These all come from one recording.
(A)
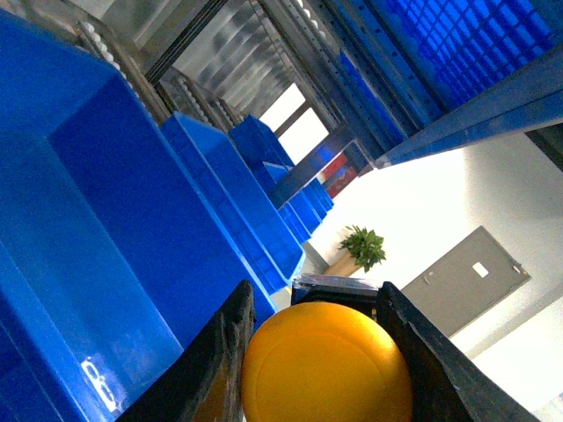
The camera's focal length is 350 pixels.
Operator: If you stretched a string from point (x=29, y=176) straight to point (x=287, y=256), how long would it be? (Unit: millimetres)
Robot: 612
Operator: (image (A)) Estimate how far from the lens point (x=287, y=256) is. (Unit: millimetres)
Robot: 938
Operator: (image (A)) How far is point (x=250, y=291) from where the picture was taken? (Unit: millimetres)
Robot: 92
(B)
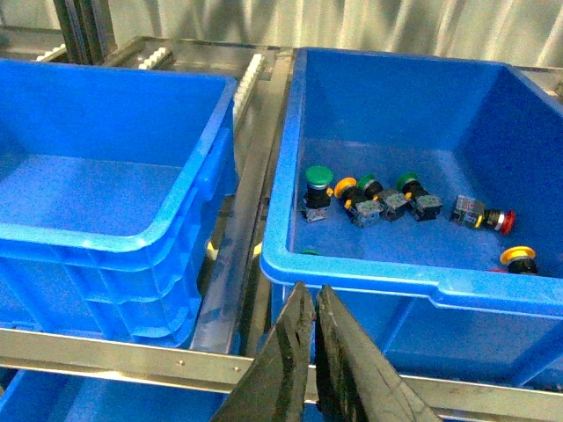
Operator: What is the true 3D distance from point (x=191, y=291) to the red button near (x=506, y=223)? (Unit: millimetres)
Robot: 452
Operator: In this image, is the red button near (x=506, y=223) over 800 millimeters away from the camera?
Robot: No.
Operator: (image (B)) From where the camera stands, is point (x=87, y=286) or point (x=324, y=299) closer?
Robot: point (x=324, y=299)
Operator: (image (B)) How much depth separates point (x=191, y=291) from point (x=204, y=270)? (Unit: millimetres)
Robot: 66
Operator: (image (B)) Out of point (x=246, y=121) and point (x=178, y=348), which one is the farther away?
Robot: point (x=246, y=121)
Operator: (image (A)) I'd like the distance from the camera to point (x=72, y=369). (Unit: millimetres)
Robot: 201
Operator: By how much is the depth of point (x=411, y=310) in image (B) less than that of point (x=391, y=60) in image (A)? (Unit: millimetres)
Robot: 214
